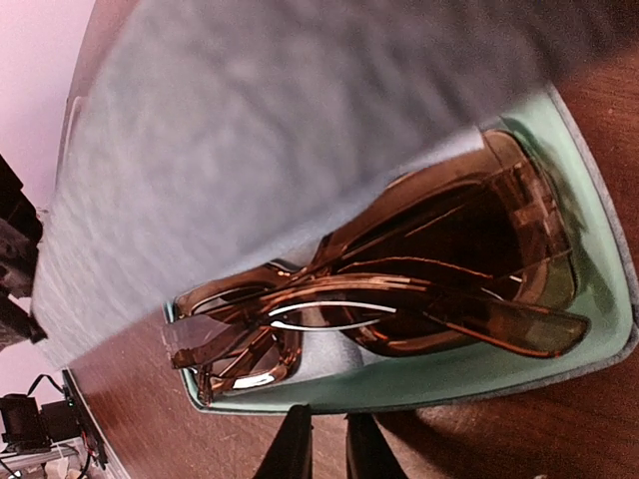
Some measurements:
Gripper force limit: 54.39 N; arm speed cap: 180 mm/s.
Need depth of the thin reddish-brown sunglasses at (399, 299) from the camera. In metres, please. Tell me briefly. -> 0.081 metres.
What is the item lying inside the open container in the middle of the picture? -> It is a pair of sunglasses with brown, see-through frames.
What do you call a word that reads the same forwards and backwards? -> A palindrome
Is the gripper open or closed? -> Slightly open
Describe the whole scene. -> A pair of brown sunglasses lies in an open case with a pale green rim, on a reddish-brown wood-look surface. A blurry grey flap, which looks like the case's lid, covers much of the upper part of the view. Dark gripper tips show at the bottom edge, and some black equipment and cables are at the lower left.
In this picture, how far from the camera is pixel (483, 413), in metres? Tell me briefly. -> 0.075 metres or so.
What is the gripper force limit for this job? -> 54.39 N
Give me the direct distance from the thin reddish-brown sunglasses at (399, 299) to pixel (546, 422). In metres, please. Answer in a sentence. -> The distance is about 0.053 metres.
